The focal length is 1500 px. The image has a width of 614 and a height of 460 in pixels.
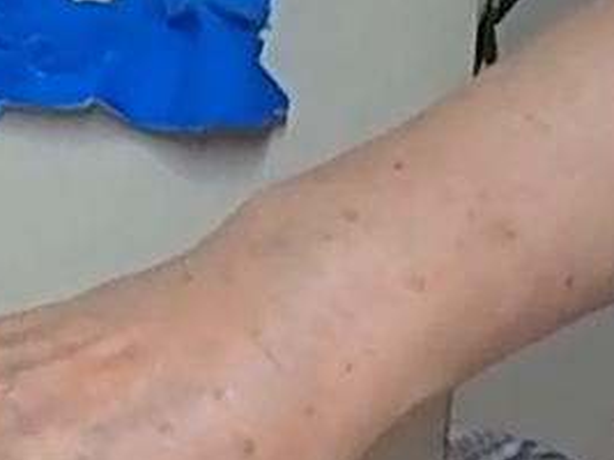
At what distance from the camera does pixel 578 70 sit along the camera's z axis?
0.319 m

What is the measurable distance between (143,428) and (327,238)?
0.171ft

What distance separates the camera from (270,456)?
276 mm

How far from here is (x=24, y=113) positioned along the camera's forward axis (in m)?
0.399

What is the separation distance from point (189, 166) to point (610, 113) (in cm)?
12.7

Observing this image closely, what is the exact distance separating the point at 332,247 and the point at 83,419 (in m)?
0.058

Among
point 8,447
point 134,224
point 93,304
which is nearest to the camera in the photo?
point 8,447

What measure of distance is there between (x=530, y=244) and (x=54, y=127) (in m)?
0.152

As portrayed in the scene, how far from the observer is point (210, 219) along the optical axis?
39.5 centimetres

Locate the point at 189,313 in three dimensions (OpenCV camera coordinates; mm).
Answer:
(-22, 16, 286)

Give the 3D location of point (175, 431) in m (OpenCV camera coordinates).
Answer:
(-0.024, 0.036, 0.272)

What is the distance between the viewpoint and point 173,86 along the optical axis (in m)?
0.396

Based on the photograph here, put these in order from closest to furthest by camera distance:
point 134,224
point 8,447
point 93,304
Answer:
point 8,447 < point 93,304 < point 134,224

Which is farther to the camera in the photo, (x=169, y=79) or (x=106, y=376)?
(x=169, y=79)

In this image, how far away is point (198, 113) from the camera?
0.392 m

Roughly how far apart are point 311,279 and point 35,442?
0.061m

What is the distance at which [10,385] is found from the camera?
278 mm

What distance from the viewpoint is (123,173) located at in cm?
39.7

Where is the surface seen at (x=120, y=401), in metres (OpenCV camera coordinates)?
(-0.034, 0.031, 0.274)

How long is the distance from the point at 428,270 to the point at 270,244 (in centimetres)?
3.1

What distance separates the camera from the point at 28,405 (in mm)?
274

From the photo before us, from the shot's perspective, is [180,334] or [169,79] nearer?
[180,334]

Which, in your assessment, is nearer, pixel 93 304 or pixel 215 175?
pixel 93 304
